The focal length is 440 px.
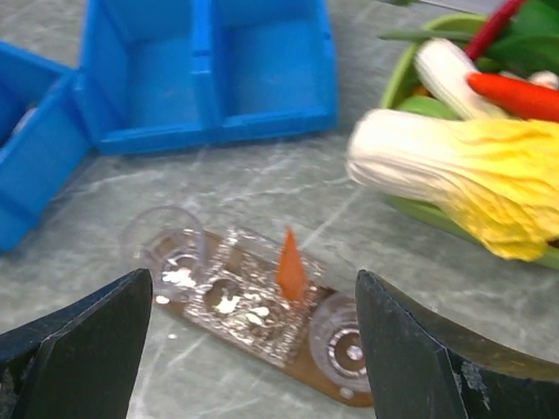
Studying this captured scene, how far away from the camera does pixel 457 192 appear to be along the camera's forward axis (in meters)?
0.383

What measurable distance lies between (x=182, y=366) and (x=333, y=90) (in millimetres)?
357

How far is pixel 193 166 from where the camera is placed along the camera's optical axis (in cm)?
58.1

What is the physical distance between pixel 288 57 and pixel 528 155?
0.387 meters

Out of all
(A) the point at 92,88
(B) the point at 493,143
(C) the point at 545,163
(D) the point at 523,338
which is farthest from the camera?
(A) the point at 92,88

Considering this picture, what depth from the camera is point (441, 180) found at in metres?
0.386

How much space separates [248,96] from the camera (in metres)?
0.619

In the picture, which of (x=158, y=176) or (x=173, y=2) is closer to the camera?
(x=158, y=176)

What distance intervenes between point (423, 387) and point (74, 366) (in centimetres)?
7.0

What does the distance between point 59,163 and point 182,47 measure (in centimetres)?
25.6

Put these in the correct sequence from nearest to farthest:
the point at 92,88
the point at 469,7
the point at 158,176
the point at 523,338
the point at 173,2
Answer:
1. the point at 523,338
2. the point at 92,88
3. the point at 158,176
4. the point at 173,2
5. the point at 469,7

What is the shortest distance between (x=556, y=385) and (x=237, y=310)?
0.355 meters

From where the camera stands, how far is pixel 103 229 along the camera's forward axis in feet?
1.806

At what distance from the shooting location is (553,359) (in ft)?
1.467

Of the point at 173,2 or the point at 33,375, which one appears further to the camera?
the point at 173,2

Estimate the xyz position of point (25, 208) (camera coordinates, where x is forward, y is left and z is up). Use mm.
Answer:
(532, 317, 1)

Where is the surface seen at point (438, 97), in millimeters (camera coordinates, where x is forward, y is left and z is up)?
(505, -180, 127)

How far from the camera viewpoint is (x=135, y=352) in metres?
0.128

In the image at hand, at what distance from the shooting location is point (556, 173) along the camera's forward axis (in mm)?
341

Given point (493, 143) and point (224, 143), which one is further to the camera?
point (224, 143)

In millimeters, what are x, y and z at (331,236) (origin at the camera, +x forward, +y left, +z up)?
(523, -61, -32)

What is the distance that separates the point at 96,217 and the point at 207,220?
0.487 feet

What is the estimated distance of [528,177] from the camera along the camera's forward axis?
1.142 ft
